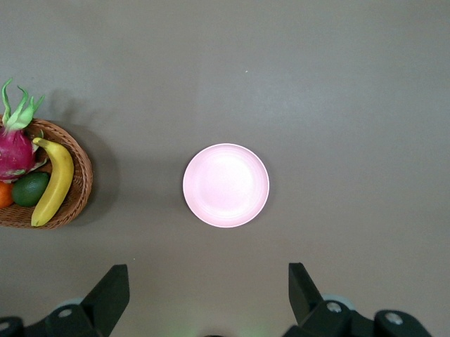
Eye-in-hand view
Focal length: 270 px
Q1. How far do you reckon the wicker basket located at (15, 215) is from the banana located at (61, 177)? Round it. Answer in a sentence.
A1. The wicker basket located at (15, 215) and the banana located at (61, 177) sit about 15 centimeters from each other.

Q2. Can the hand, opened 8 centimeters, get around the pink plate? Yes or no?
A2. No.

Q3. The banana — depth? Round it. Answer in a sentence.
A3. Relative to the camera, the banana sits at a depth of 59 centimeters.

